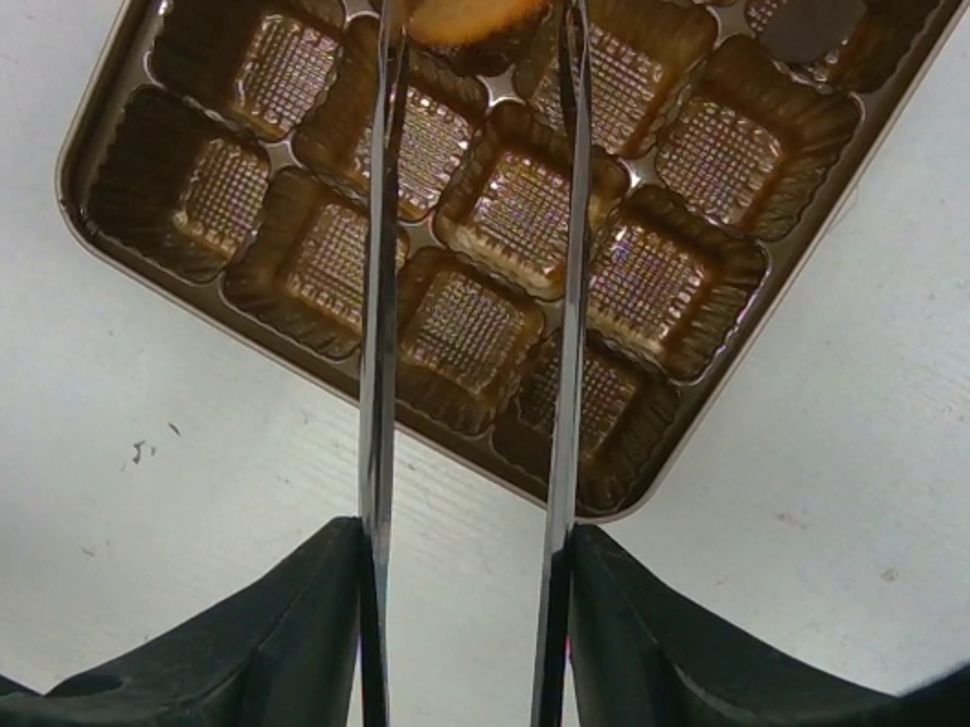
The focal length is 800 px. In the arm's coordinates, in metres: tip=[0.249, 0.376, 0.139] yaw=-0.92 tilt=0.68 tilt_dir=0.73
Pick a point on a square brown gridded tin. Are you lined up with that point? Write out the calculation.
Square brown gridded tin: pixel (215, 156)
Spot straight below the gripper: (482, 445)
Gap right in the picture ≈ -0.087 m
Gap up in the picture ≈ 0.085 m
Picture right, in the arm's axes = (cos(yaw), sin(yaw)) = (cos(-0.92), sin(-0.92)) = (0.606, -0.796)
Picture up, in the arm's axes = (-sin(yaw), cos(yaw)) = (0.796, 0.606)
Move = gap right · picture right + gap up · picture up = -0.087 · (0.606, -0.796) + 0.085 · (0.796, 0.606) = (0.015, 0.121) m
Goal = tip + move = (0.249, 0.376) + (0.015, 0.121) = (0.264, 0.497) m
Length of the move = √(0.015² + 0.121²) = 0.122 m
Lined up (within 0.02 m)? 0.122 ≥ 0.02, so no
